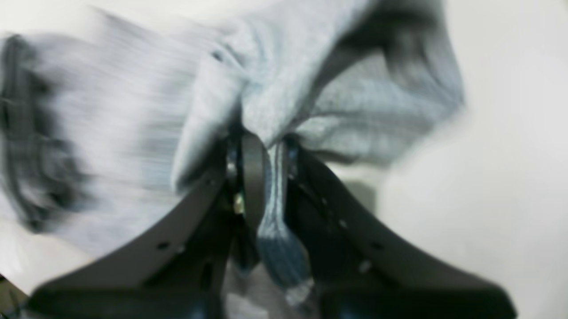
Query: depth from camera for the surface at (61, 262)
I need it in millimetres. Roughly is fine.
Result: about 226 millimeters
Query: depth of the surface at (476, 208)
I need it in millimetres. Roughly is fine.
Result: about 142 millimeters
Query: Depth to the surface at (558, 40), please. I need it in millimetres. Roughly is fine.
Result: about 118 millimeters
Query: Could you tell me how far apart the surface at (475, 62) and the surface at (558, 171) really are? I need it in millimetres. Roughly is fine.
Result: about 75 millimeters
